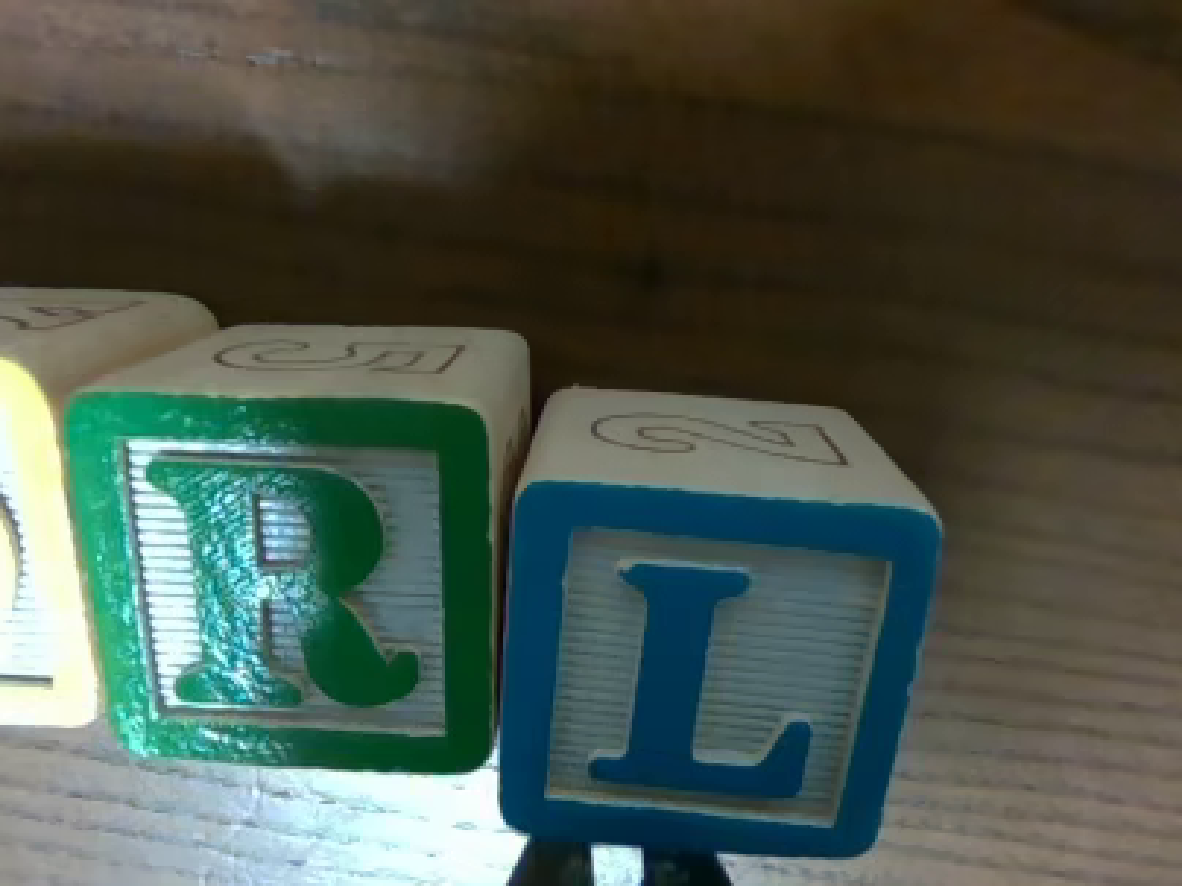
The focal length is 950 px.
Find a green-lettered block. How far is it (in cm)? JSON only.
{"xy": [294, 454], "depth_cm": 6.5}
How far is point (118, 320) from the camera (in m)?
0.08
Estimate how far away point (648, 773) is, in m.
0.07
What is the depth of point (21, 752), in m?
0.11
